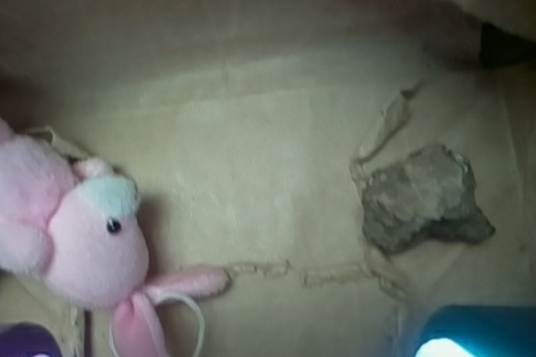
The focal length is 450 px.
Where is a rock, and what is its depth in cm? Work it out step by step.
Pixel: (419, 197)
Edges: (362, 205), (473, 191)
Size in pixels = √((473 − 362)² + (205 − 191)²) = 112 px
Real size ≈ 3.0 cm
Distance from the camera = focal length × real size ÷ size in pixels = 450 × 3.0 ÷ 112 = 12.1 cm
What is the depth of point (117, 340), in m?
0.129
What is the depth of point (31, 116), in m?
0.166
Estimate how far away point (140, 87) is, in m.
0.162
